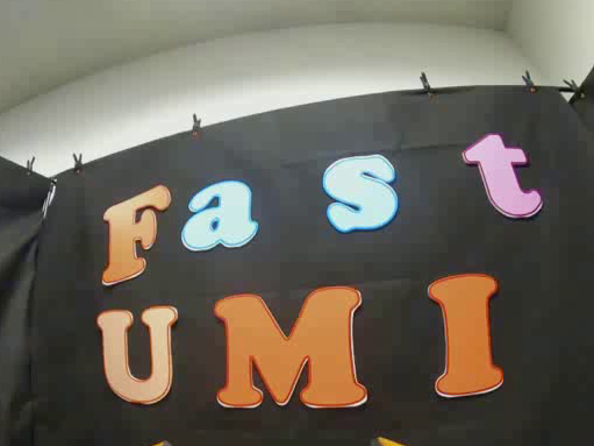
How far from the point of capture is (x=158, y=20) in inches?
88.18

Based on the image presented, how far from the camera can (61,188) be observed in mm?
1483

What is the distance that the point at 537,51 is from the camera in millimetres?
2086

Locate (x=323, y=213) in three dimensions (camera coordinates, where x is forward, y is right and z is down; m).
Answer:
(1.060, 0.074, -0.031)

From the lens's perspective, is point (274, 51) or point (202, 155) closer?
point (202, 155)

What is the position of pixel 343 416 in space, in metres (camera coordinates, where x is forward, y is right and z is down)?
(0.777, 0.117, 0.508)

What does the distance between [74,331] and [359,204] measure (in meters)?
1.034

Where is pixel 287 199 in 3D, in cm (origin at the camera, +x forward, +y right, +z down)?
(111.2, -2.6, -7.9)

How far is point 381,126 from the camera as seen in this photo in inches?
46.38

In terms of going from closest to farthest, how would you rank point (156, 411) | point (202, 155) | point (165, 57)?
point (156, 411) < point (202, 155) < point (165, 57)

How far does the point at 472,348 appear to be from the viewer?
78.7 cm

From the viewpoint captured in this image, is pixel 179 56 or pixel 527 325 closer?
pixel 527 325

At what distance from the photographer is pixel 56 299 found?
3.828 feet

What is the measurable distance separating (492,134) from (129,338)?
4.398 feet

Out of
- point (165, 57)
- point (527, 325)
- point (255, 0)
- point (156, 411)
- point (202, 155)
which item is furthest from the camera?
point (165, 57)

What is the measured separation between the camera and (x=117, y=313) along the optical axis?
1.076m

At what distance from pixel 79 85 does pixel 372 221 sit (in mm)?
2868

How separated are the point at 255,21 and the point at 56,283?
2352 millimetres

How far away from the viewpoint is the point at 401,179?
3.480 ft

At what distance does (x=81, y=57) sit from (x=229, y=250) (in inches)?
100.66

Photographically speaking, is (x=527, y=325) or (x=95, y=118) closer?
(x=527, y=325)

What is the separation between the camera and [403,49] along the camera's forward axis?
2.201 meters

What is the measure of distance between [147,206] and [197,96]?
4.180 ft
